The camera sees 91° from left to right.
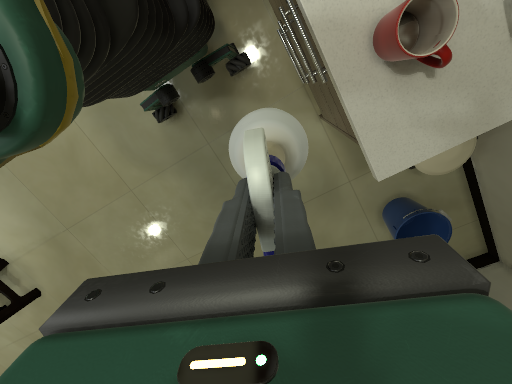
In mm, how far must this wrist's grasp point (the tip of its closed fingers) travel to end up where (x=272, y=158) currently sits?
32

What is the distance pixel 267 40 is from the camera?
1.22 metres

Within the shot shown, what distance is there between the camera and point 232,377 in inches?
1.73

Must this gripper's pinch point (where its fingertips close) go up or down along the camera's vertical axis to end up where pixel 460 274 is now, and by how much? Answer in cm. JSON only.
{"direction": "down", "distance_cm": 2.0}

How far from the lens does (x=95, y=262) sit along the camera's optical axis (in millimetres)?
1845

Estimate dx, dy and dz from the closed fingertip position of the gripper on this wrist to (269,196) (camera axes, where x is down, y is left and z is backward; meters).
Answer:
(0.004, -0.001, 0.039)

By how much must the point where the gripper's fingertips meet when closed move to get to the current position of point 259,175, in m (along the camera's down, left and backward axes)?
(-0.008, 0.005, 0.040)

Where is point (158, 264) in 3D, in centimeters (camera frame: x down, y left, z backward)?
(52.7, 70.8, -181.5)

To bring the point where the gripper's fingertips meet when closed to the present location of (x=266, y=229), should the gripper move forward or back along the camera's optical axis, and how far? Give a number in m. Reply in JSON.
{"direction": "back", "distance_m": 0.031}

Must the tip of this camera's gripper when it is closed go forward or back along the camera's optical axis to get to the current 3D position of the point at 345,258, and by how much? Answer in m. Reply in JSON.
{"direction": "back", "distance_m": 0.118}

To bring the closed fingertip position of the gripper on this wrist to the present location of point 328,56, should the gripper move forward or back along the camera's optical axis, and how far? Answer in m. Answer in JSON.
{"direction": "forward", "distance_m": 0.254}

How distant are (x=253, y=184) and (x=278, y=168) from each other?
0.184 feet

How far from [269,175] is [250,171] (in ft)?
0.04

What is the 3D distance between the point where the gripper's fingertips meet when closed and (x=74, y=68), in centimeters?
28.9

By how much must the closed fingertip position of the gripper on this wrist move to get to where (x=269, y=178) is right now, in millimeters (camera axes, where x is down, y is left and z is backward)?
(-6, 0, 40)

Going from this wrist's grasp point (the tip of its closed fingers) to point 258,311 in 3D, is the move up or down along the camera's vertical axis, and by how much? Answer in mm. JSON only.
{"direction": "down", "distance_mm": 30}

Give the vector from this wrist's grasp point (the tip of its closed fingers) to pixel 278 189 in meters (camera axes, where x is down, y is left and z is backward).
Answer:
(0.000, -0.006, 0.035)

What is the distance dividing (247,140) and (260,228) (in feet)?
0.18

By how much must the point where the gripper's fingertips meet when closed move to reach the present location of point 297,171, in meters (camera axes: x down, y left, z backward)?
(-0.022, -0.040, -0.100)

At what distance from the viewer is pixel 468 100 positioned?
453mm
